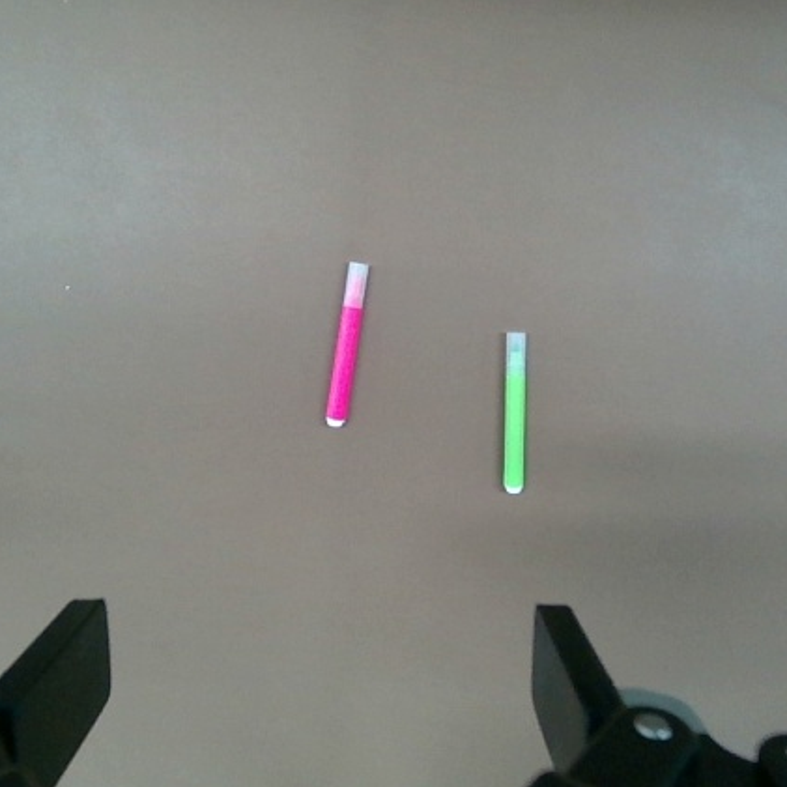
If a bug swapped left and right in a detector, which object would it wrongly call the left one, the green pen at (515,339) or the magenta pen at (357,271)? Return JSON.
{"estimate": "the green pen"}
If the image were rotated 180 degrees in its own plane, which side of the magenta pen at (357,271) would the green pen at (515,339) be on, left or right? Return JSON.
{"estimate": "left"}
